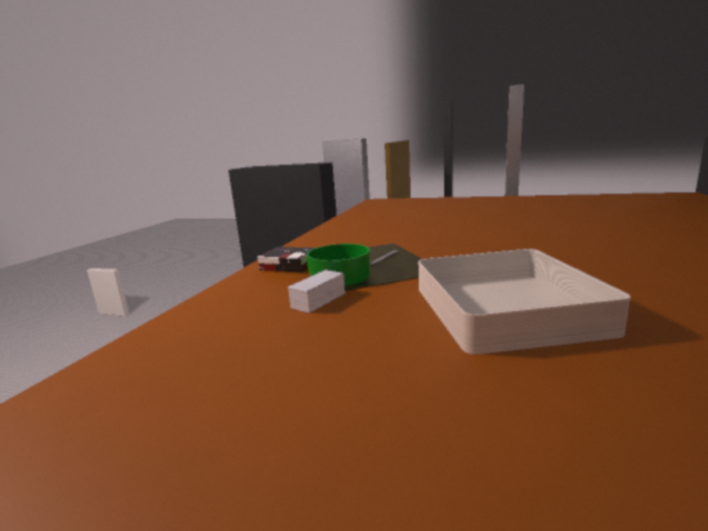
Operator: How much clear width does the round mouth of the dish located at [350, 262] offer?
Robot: 11.3 centimetres
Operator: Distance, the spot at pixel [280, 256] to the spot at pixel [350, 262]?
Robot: 18.6 centimetres
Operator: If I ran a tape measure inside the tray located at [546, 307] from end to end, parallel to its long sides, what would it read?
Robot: 23.1 centimetres
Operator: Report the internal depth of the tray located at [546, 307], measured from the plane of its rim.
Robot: 4.9 centimetres
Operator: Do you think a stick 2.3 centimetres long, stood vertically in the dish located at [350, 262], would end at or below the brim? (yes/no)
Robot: Yes
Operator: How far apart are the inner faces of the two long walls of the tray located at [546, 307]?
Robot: 20.3 centimetres
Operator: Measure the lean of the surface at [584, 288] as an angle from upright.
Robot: 0°
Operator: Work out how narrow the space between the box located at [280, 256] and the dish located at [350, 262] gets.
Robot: 2.5 centimetres
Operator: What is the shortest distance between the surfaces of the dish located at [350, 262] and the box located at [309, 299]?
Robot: 1.1 centimetres
